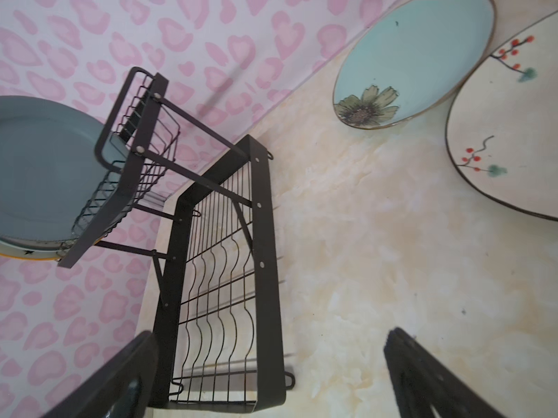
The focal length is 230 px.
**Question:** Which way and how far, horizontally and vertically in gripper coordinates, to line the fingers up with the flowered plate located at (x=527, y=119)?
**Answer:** 25.2cm to the right, 6.0cm up.

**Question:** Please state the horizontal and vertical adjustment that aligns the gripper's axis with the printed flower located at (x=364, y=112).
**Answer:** 15.0cm to the right, 5.2cm up.

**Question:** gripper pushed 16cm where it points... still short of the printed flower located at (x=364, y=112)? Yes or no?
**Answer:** Yes.

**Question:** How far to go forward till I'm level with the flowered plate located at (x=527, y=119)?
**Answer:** About 17.4cm.

